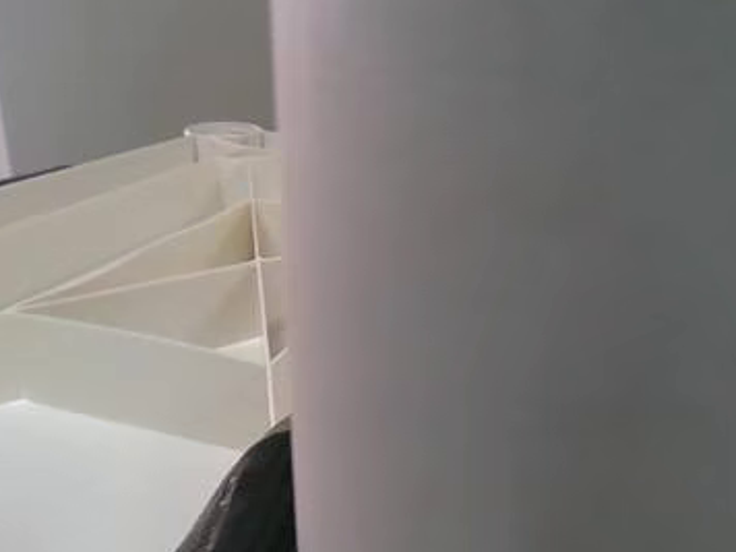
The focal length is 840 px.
Point [253, 544] is how far from the camera (m)? No need to be exact.
about 0.06 meters
How far is point [185, 298] from me, looking through this camera (m)? No need to be exact.
about 0.33 meters
Need depth of point [505, 269] from the camera. In m, please. No need to be exact.
about 0.05 meters
I'm trying to tell which is farther from the camera, point [65, 354] or point [563, 98].
point [65, 354]
If I'm looking through this camera, how far away is point [592, 114] (m)? No need to be exact.
about 0.04 meters
Let me know whether point [19, 443] is farther from the camera than 0.2 meters.
yes
What's the length of the vector from point [185, 298] to point [563, 98] (m)? No need to be exact.
about 0.29 meters
